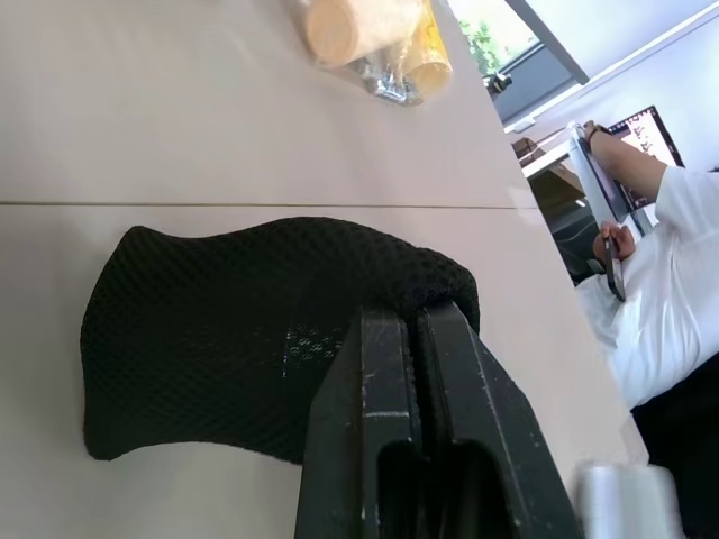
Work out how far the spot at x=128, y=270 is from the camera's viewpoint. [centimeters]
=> 14.2 centimetres
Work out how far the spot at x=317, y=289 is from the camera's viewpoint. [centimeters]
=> 10.4 centimetres
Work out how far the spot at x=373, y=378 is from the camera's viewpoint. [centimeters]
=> 6.5 centimetres
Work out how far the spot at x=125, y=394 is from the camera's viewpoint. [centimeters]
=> 13.6 centimetres
